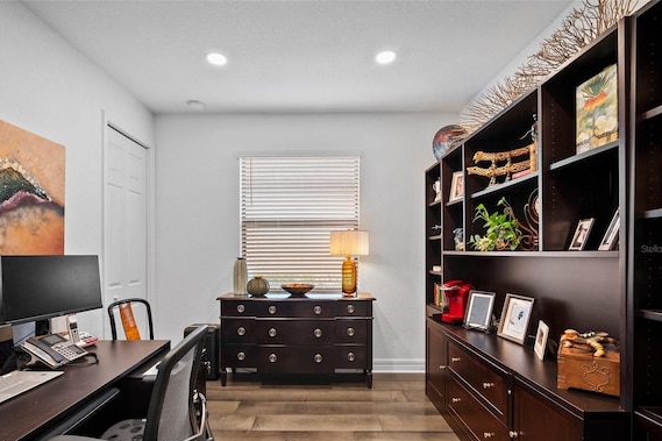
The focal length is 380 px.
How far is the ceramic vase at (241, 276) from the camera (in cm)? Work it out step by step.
Opposite edges: (240, 256), (240, 295)
Actual span across the line of sight ≈ 38.5 cm
Apparent span = 295 - 256 = 39 px
Distance = focal length × actual span / apparent span = 380 × 38.5 / 39 = 375.1 cm
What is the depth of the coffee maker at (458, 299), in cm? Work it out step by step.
Opposite edges: (459, 280), (447, 323)
Actual span across the line of sight ≈ 34.4 cm
Apparent span = √((459 - 447)² + (323 - 280)²) = 45 px
Distance = focal length × actual span / apparent span = 380 × 34.4 / 45 = 290.5 cm
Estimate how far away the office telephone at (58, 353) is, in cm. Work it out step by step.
Opposite edges: (21, 345), (88, 353)
Actual span across the line of sight ≈ 34.9 cm
Apparent span = √((88 - 21)² + (353 - 345)²) = 67 px
Distance = focal length × actual span / apparent span = 380 × 34.9 / 67 = 197.9 cm
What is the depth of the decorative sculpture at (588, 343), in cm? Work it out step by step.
Opposite edges: (559, 340), (617, 345)
Actual span across the line of sight ≈ 23.3 cm
Apparent span = √((617 - 559)² + (345 - 340)²) = 58 px
Distance = focal length × actual span / apparent span = 380 × 23.3 / 58 = 152.7 cm
